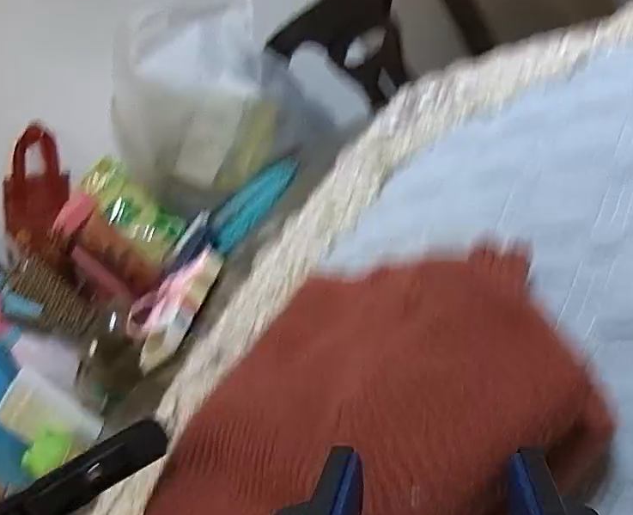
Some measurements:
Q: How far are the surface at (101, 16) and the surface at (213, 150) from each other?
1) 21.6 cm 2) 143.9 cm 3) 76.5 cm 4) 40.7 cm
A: 4
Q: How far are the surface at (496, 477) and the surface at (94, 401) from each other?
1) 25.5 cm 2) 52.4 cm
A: 2
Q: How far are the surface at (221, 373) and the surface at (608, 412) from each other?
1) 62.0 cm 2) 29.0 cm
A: 2
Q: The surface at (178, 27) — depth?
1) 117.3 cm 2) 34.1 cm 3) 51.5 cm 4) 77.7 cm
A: 4
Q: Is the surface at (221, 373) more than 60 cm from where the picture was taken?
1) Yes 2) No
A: 2
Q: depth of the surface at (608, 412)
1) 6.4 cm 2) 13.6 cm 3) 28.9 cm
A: 2
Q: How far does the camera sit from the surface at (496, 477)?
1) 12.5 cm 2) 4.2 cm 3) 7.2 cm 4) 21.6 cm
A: 1
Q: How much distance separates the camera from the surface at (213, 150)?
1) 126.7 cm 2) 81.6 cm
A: 2
